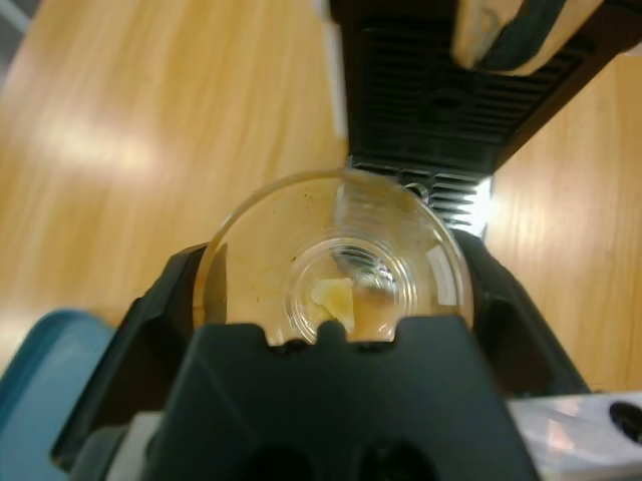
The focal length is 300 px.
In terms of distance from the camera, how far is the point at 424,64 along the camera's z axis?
0.325 ft

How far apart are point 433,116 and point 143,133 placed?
0.213 m

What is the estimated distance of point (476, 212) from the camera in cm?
16.7

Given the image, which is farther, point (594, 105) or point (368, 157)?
point (594, 105)

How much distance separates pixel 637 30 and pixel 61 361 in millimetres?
325

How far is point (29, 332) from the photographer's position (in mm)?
197

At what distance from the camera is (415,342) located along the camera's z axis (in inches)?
2.08

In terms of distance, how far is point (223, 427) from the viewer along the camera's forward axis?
0.142ft

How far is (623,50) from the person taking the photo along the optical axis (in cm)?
8.0

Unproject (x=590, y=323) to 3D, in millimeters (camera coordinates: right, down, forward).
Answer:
(156, 37, 174)

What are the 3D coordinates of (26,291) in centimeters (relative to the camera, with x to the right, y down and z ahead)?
(-22.3, 2.3, 21.5)

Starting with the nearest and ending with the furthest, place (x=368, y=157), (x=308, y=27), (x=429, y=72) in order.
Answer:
(x=429, y=72) < (x=368, y=157) < (x=308, y=27)

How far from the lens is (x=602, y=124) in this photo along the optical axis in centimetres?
19.0

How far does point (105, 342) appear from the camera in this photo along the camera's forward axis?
0.202m

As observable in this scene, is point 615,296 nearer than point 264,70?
Yes

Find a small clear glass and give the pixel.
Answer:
[336,263]

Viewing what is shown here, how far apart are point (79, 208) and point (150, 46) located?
14.2 cm

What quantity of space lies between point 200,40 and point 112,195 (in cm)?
14.0
